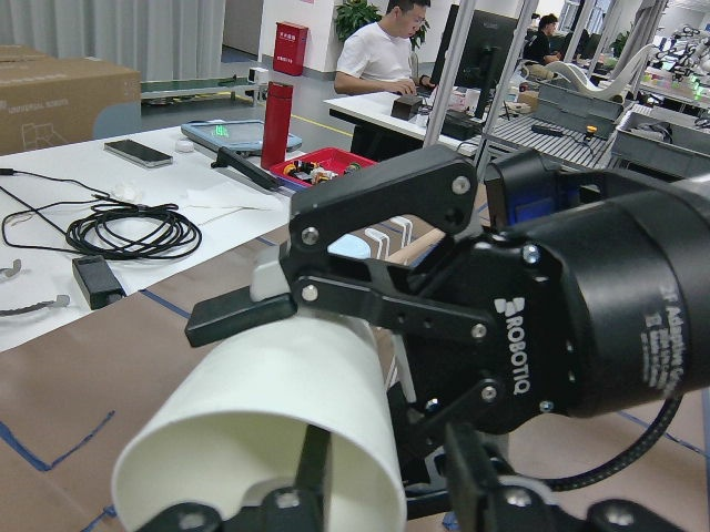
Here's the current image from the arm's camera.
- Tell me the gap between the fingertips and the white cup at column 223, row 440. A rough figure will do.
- 65 mm.
